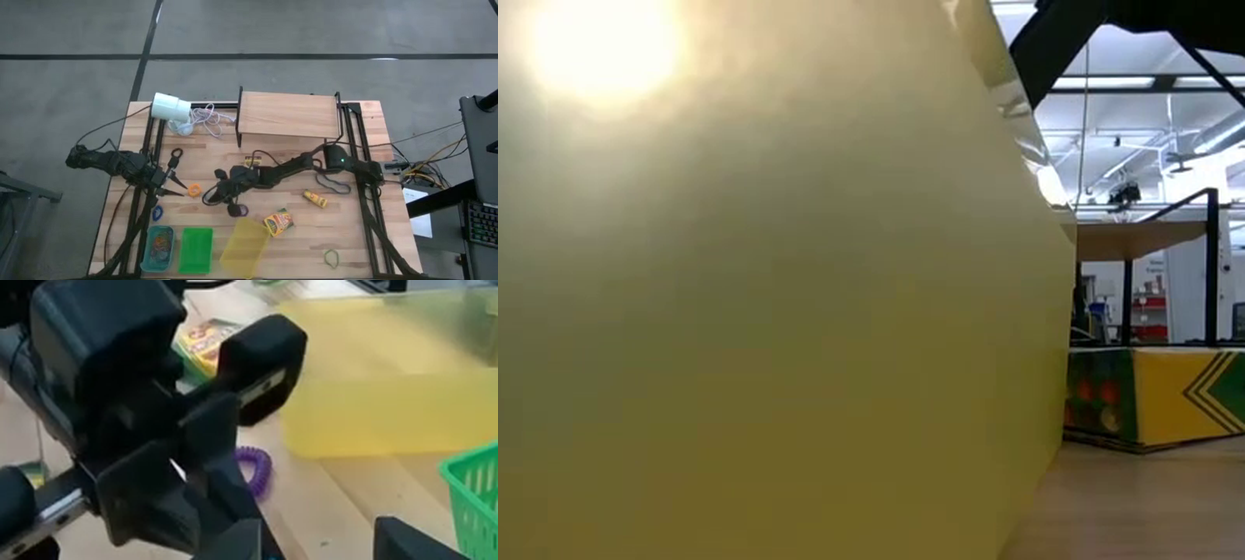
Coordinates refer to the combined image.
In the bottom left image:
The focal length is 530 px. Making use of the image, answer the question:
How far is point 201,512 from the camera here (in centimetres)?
21.8

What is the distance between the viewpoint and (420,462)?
34.8 centimetres

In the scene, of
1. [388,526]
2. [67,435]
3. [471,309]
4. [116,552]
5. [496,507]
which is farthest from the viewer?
[471,309]

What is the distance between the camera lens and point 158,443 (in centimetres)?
22.3

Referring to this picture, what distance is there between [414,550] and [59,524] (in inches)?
6.70

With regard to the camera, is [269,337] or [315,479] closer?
[269,337]

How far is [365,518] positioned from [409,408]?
7.6 centimetres

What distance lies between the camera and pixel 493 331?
0.419m

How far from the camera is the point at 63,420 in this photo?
0.227 m

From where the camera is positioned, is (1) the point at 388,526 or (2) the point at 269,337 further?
(2) the point at 269,337

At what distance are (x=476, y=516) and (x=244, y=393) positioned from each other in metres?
0.126

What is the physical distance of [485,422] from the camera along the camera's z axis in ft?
1.100

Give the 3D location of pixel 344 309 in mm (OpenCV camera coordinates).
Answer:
(77, -88, 425)

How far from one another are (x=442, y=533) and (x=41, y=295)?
23.8cm

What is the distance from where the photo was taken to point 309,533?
1.007 ft

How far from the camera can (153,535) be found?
240 mm

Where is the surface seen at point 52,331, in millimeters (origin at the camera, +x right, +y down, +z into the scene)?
(-68, -31, 189)
